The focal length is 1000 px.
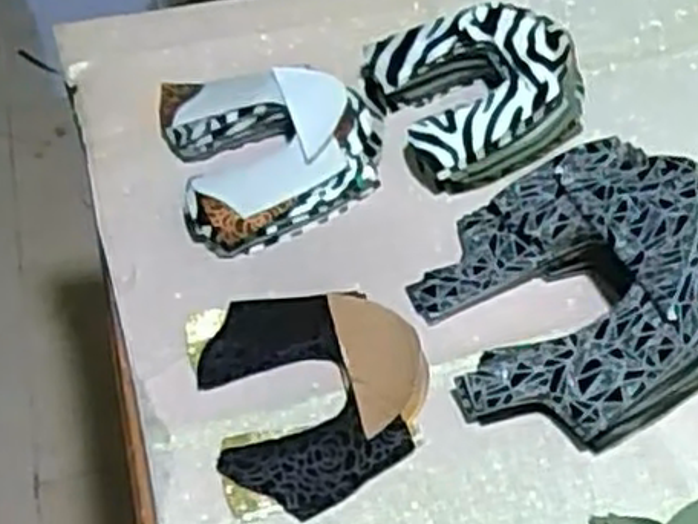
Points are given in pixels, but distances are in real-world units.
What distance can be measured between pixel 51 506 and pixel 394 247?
2.886ft

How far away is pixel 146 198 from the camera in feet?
2.51

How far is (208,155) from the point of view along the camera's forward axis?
79.3cm

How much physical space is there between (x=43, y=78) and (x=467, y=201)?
1.43 meters

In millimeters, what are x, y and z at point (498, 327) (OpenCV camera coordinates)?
(106, 46, 709)

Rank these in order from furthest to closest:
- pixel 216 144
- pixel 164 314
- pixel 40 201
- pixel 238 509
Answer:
pixel 40 201, pixel 216 144, pixel 164 314, pixel 238 509

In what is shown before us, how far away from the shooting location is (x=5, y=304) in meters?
1.70

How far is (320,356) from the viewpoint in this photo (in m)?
0.67

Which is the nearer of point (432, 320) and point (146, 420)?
point (146, 420)

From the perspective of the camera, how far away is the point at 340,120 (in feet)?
2.51

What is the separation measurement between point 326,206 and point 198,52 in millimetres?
205

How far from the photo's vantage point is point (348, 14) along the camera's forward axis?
2.948 ft

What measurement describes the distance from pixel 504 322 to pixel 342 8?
357 mm

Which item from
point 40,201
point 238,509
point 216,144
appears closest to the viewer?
point 238,509

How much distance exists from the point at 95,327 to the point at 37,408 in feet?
0.57

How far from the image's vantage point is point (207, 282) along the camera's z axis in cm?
71.0

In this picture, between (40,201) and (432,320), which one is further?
(40,201)

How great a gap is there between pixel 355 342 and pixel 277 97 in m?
0.23

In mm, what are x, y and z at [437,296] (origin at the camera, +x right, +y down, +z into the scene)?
(62, 24, 700)

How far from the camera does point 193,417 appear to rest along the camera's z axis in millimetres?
644

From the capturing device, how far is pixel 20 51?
2044mm

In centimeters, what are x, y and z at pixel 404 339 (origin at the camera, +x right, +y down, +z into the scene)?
(3.8, 5.2, 67.1)
